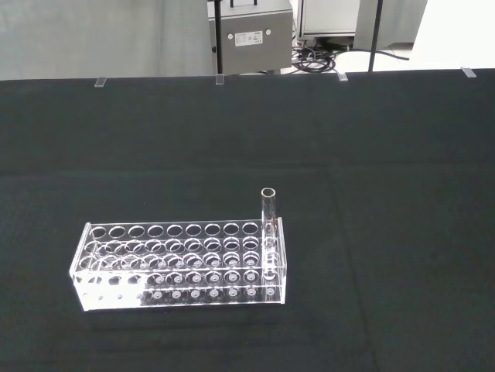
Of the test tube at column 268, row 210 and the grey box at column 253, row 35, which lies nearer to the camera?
the test tube
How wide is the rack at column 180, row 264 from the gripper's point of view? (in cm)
~10.3 centimetres
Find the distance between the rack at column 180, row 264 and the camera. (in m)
~0.587 metres
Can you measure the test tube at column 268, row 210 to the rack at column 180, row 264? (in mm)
~135 millimetres
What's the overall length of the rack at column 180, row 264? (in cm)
~25.3 centimetres
